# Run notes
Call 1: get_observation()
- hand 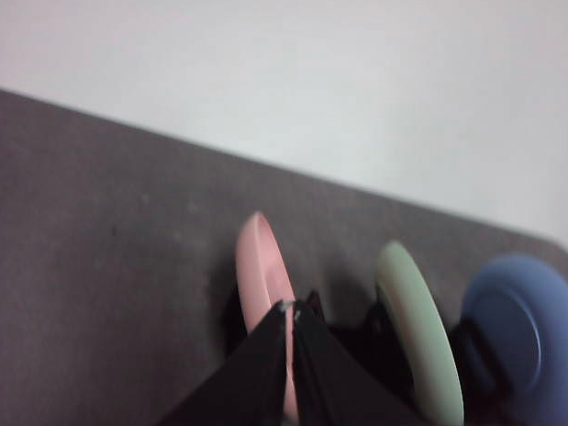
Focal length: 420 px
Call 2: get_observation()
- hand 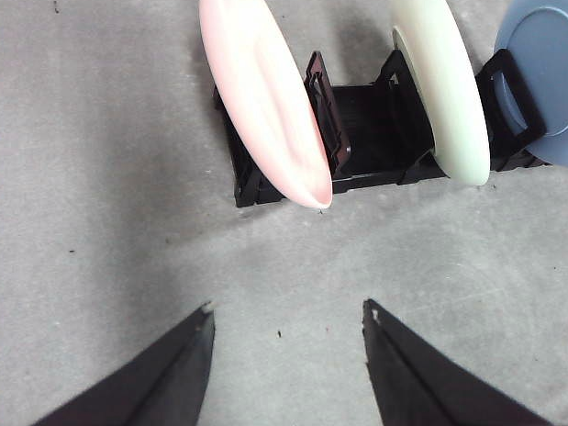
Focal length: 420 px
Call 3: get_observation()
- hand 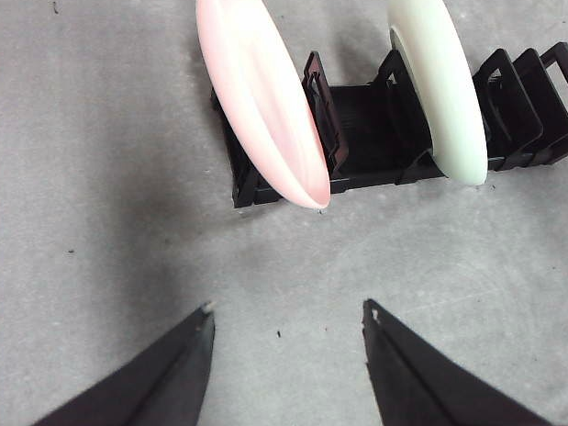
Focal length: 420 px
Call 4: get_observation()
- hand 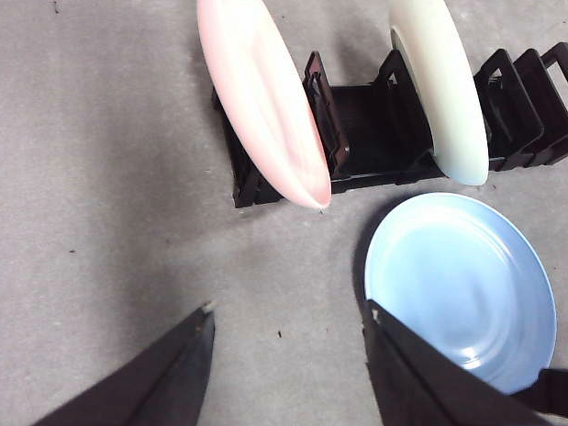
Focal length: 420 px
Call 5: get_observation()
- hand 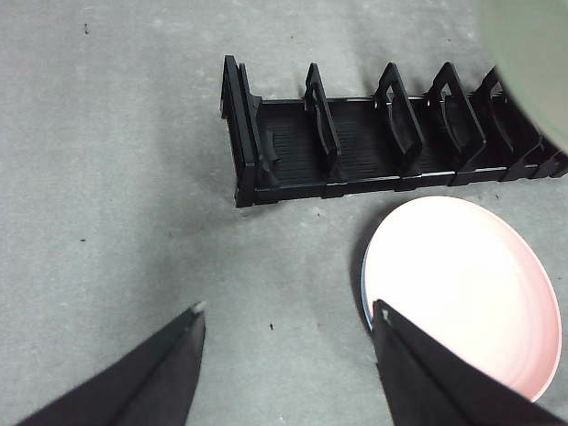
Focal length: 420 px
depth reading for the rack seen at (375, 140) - 46.2 centimetres
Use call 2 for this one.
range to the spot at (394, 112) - 42.6 centimetres
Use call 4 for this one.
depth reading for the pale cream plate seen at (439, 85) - 30.0 centimetres
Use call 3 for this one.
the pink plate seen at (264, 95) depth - 33.2 centimetres
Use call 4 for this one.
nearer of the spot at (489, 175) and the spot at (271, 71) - the spot at (271, 71)
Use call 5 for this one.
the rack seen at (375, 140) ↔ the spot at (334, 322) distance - 20.6 centimetres
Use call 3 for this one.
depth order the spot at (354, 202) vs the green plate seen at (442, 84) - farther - the spot at (354, 202)
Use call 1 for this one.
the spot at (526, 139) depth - 84.2 centimetres
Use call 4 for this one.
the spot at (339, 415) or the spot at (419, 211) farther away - the spot at (419, 211)
